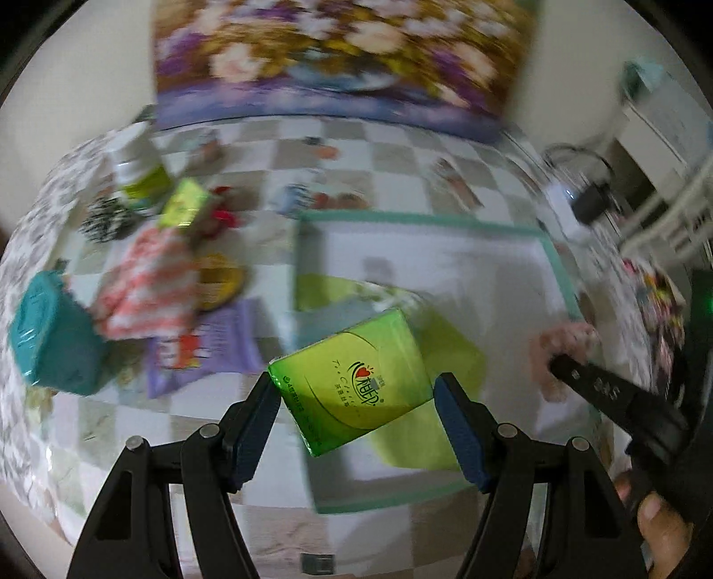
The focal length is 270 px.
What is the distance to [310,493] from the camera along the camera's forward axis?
0.517ft

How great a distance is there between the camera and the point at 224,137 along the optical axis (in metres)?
0.301

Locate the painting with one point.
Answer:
(339,59)

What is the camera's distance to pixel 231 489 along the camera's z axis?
0.062m

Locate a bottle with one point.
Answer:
[133, 174]

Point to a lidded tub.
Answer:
(54,338)

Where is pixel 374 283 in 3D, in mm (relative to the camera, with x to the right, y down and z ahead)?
(17, -19, 232)

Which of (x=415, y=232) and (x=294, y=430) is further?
(x=415, y=232)

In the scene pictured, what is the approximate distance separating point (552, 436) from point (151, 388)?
1.184 ft

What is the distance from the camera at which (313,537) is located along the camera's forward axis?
144mm

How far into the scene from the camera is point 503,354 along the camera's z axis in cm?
22.4

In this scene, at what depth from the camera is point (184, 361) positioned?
0.166 m

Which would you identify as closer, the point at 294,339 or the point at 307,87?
the point at 294,339

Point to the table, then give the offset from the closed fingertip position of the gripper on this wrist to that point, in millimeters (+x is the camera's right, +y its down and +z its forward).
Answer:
[402,178], offset (56, -186, 168)

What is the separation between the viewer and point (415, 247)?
25.5 centimetres

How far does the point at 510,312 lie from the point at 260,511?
0.281 metres

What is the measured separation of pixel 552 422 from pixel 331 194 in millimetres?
330

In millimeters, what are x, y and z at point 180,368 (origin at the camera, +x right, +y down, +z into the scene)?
(-125, 44, 163)

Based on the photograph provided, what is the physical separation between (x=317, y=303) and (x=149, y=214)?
225mm

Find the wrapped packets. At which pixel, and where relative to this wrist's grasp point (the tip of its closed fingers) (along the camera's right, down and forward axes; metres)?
(220, 345), offset (-0.097, -0.006, 0.049)

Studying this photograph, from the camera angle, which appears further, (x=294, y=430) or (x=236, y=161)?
(x=236, y=161)

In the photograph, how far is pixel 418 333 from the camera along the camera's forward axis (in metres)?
0.216
